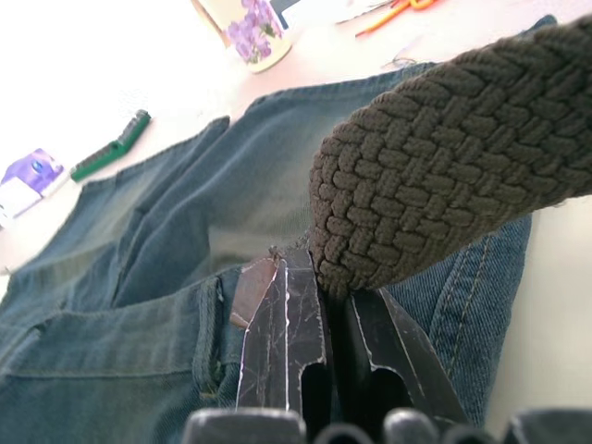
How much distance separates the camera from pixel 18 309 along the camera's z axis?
369mm

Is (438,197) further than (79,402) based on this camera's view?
No

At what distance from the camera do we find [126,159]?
57.8 centimetres

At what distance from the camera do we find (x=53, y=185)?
71.4 centimetres

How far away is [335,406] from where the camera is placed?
0.220 feet

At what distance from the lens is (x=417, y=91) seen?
6.5cm

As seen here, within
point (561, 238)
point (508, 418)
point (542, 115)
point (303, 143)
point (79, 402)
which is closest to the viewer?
point (542, 115)

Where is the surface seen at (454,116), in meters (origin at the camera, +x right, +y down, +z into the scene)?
(0.028, -0.018, 0.064)

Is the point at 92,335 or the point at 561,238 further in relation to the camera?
the point at 92,335

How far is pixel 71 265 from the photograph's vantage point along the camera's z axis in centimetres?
37.0

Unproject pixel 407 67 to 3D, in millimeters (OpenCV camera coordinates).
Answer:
(80, -110, 259)

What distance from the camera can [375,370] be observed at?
0.195ft

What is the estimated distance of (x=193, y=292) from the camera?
202 millimetres

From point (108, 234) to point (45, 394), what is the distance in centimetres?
19.1

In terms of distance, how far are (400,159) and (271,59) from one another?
446mm

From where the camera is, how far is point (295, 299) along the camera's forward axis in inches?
2.77

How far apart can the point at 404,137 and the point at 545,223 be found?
0.358 ft

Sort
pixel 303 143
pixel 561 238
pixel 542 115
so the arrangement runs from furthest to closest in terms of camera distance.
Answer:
1. pixel 303 143
2. pixel 561 238
3. pixel 542 115

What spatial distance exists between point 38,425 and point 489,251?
249mm

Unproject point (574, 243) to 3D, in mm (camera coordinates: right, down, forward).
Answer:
(102, 8, 131)

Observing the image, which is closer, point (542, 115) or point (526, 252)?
point (542, 115)

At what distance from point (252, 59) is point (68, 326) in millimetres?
372
